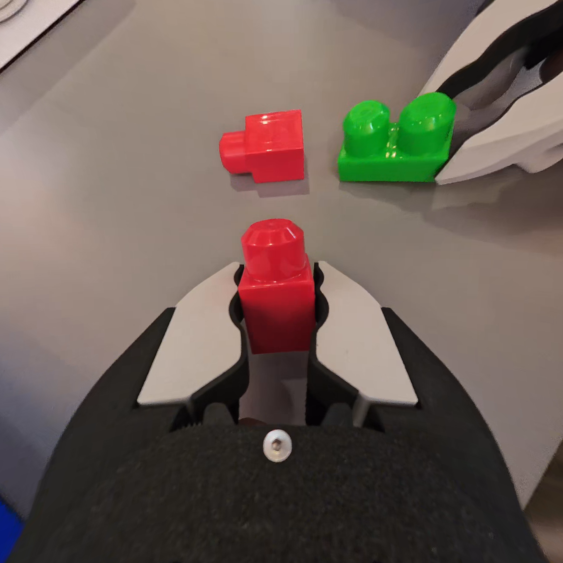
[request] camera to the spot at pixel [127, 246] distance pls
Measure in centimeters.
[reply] Maybe 18.1 cm.
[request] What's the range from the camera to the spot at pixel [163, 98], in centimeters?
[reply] Somewhere near 21.1 cm.
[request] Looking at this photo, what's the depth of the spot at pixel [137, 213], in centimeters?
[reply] 18.7 cm from the camera.
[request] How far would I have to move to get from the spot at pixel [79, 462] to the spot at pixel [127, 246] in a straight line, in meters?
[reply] Looks like 0.165 m.
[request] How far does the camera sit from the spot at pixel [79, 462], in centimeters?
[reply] Its depth is about 5.0 cm.
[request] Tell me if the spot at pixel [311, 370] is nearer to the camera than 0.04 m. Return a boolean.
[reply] False
